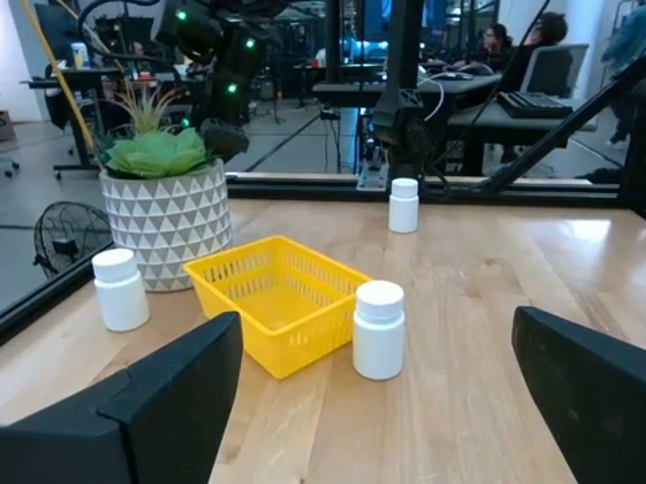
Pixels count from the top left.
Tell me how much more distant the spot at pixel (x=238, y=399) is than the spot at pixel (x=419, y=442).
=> 45 mm.
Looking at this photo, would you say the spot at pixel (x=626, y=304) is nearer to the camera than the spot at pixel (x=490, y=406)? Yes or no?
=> No.
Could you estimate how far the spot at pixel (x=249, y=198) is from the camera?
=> 799 mm.
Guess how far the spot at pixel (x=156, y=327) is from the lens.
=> 420 mm.
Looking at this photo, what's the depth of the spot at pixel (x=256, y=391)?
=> 335 mm.
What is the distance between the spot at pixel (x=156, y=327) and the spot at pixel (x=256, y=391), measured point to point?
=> 142 mm.
